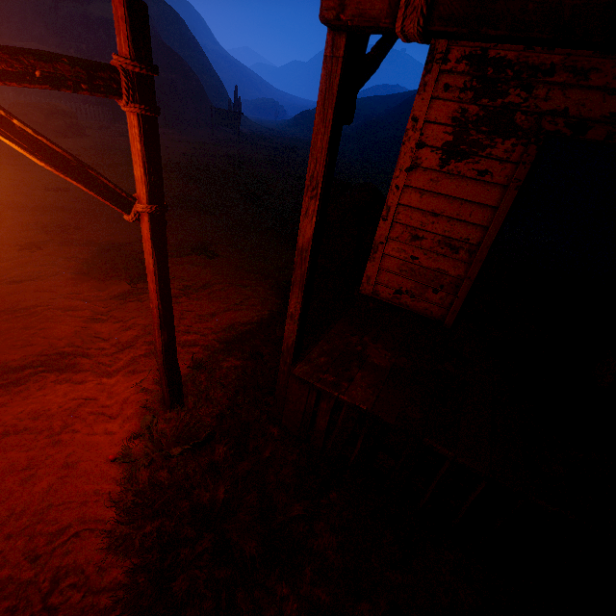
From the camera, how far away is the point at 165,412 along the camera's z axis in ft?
11.2

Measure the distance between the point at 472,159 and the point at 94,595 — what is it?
486 cm

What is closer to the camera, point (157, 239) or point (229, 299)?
point (157, 239)

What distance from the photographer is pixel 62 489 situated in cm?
265

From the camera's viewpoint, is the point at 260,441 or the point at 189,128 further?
the point at 189,128

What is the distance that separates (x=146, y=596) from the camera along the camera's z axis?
1.99 meters

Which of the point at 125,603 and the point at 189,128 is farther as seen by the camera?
the point at 189,128

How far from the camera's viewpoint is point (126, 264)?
19.6 ft

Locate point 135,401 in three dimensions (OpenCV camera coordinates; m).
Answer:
(-1.95, 1.06, 3.48)

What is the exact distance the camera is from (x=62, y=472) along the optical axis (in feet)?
9.11

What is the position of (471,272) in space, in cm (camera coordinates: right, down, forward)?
(185, -40, 350)

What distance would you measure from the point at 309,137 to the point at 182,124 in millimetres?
21515

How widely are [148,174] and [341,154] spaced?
3189cm

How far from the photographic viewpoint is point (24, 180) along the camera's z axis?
9.17 meters

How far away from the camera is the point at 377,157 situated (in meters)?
29.8

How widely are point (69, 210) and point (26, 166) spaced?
171 inches

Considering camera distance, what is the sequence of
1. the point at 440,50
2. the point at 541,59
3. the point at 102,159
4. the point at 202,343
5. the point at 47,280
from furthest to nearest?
the point at 102,159 > the point at 47,280 > the point at 202,343 > the point at 440,50 > the point at 541,59

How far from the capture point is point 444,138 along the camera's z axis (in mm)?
3211

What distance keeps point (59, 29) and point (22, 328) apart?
32.9 metres

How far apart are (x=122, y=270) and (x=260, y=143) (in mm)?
26186

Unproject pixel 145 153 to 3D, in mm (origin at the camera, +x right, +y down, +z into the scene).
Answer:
(-1092, -1040, 2074)

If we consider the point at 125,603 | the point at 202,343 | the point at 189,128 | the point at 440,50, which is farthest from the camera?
the point at 189,128

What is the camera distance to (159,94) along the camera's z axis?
2523 cm
